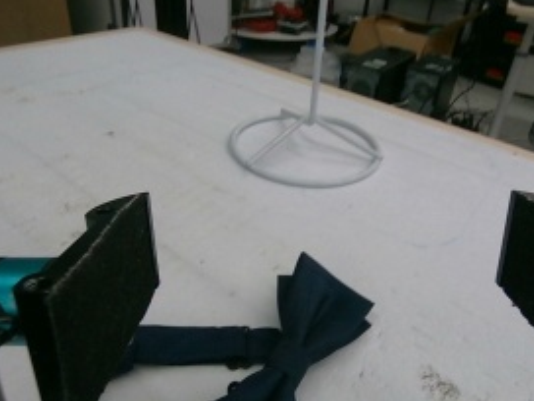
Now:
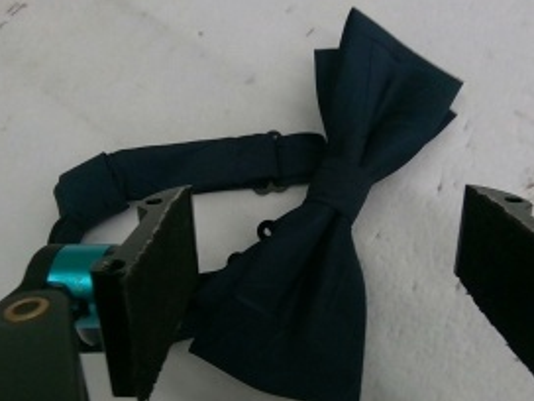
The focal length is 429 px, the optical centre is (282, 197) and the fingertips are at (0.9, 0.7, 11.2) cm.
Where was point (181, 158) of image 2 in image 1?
[177, 336]
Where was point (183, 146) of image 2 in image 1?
[178, 328]
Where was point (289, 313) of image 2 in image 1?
out of view
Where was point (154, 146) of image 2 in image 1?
[157, 326]
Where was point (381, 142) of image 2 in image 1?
[318, 334]
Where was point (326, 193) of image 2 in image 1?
[278, 361]
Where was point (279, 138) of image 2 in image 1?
[249, 331]
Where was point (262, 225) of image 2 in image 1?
[230, 384]
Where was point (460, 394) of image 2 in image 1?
out of view
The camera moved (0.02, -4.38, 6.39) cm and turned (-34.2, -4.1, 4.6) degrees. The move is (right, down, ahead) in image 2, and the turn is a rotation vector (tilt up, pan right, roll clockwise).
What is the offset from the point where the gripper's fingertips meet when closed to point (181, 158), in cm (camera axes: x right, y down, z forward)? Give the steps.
Same point in image 1: (177, 336)
Lens distortion: small
Corrected for the turn = (177, 336) rotated by (34.2, 4.1, -4.6) degrees = (212, 79)
Parallax in y = 79 - 158 = -79 px
Pixels from centre = 79 - 197 = -118 px
Depth = (focal length × move down - pixels from centre × move ahead) / parallax = (429 × (-4.38) - (-118) × 6.39) / (-79) = (-1879.02 - (-754.02)) / (-79) = -1125 / (-79) = 14.2 cm
Right of the camera = (x - centre x) × depth / focal length = (181 - 282) × 14.2 / 429 = -3.3 cm
Down from the camera = (y - centre y) × depth / focal length = (158 - 197) × 14.2 / 429 = -1.3 cm
Offset = (right, down, depth) - fingertips = (-3.3, -1.3, 14.2) - (0.9, 0.7, 11.2) = (-4.2, -2.0, 3.0) cm
Between the fingers? no
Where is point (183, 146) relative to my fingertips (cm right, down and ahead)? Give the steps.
Same point in image 1: (178, 328)
Lens distortion: small
Corrected for the turn = (178, 328) rotated by (34.2, 4.1, -4.6) degrees = (211, 71)
Parallax in y = 71 - 146 = -75 px
Pixels from centre = 71 - 197 = -126 px
Depth = (focal length × move down - pixels from centre × move ahead) / parallax = (429 × (-4.38) - (-126) × 6.39) / (-75) = (-1879.02 - (-805.14)) / (-75) = -1073.88 / (-75) = 14.3 cm
Right of the camera = (x - centre x) × depth / focal length = (183 - 282) × 14.3 / 429 = -3.3 cm
Down from the camera = (y - centre y) × depth / focal length = (146 - 197) × 14.3 / 429 = -1.7 cm
Offset = (right, down, depth) - fingertips = (-3.3, -1.7, 14.3) - (0.9, 0.7, 11.2) = (-4.2, -2.4, 3.1) cm
Between the fingers? no
